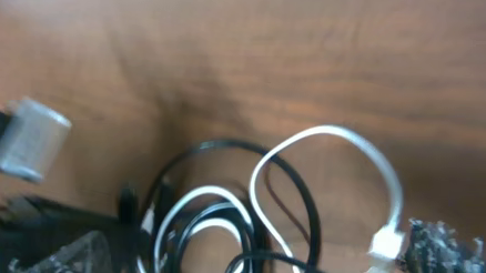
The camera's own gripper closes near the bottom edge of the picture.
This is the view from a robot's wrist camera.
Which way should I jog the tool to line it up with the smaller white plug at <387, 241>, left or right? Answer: right
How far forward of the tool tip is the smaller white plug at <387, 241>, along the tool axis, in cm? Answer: 10.0
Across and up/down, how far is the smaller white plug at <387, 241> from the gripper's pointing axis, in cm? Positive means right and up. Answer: 8.3, -7.5
